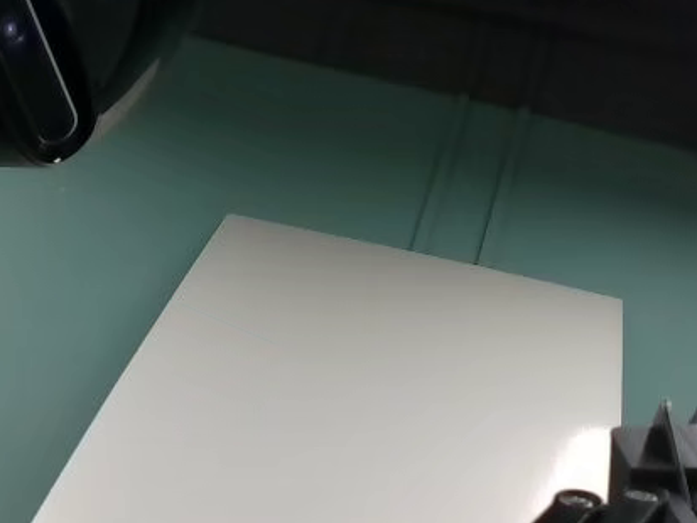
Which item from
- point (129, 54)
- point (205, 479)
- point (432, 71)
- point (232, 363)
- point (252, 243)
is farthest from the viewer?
point (432, 71)

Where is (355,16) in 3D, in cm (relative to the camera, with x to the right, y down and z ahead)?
(2.1, -69.5, 190.0)

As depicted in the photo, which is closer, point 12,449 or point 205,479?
point 205,479

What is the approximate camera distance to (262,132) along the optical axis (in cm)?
163.1

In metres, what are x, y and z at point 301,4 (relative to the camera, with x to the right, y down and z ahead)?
(-0.132, -0.732, 1.918)

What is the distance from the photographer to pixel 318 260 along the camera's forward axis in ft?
4.342

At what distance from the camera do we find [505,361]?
3.927 feet

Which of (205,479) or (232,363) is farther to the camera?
(232,363)

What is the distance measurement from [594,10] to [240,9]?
0.982 meters

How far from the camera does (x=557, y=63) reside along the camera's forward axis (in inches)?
71.72

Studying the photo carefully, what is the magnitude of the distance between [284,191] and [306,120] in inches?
9.28

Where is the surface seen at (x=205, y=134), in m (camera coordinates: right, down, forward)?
(-0.339, -0.303, 1.617)

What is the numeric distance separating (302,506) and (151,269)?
626mm

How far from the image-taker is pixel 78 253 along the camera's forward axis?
4.620 feet

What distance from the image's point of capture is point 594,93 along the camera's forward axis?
176.3 cm

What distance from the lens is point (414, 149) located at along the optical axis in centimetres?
162.3

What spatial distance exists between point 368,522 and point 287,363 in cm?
30.8

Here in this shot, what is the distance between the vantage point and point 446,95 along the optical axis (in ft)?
5.705

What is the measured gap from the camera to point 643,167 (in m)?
1.624

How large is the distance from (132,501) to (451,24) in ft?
4.931

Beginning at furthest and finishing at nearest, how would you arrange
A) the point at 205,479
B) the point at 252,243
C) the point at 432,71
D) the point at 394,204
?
the point at 432,71
the point at 394,204
the point at 252,243
the point at 205,479

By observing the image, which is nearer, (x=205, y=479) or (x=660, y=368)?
(x=205, y=479)

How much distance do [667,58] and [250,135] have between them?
1.198 m
